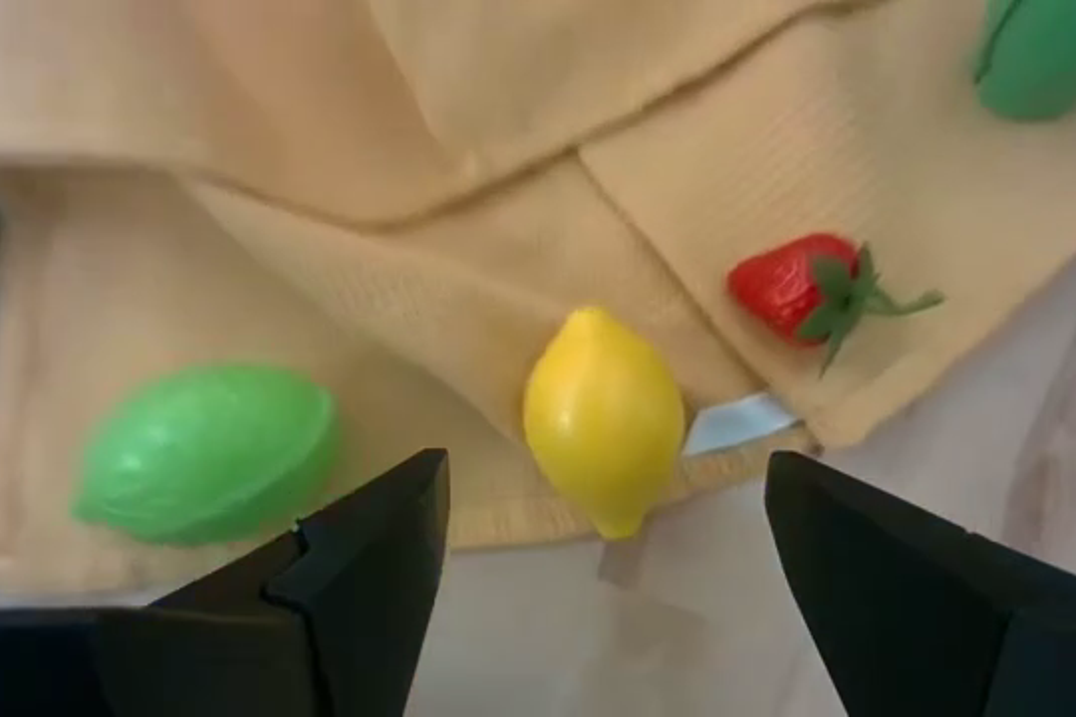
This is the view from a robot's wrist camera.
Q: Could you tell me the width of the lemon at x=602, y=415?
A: Roughly 47 millimetres.
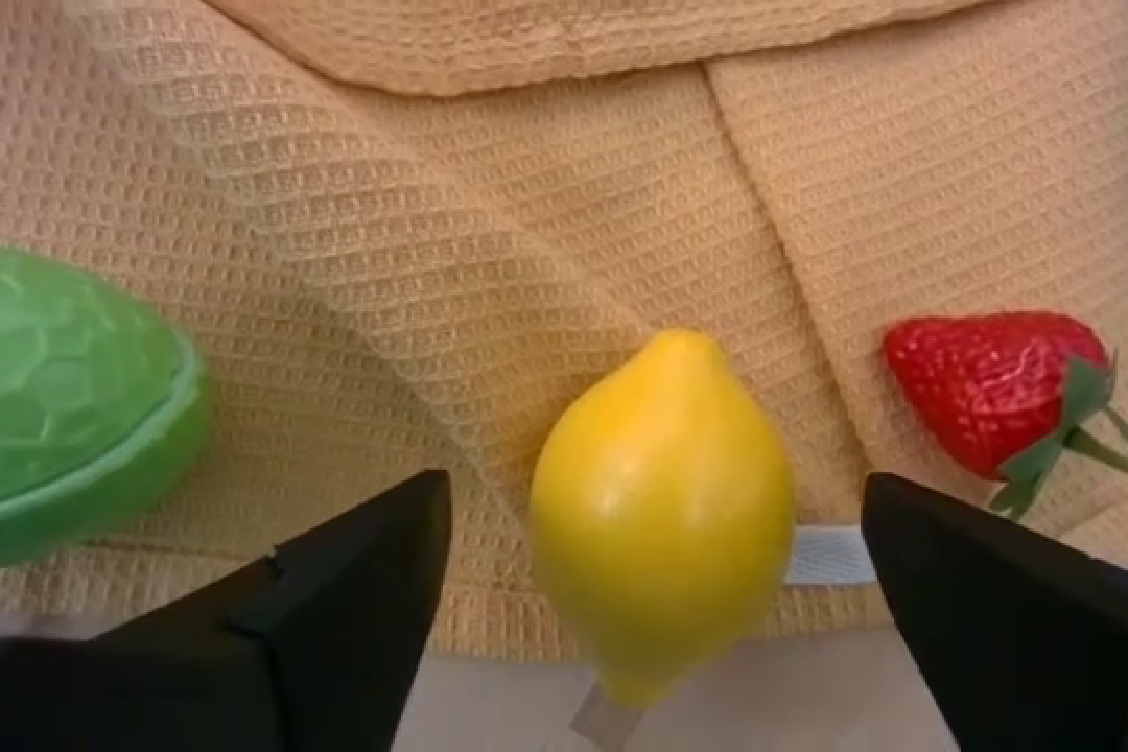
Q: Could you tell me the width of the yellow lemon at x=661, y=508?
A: Roughly 46 millimetres.
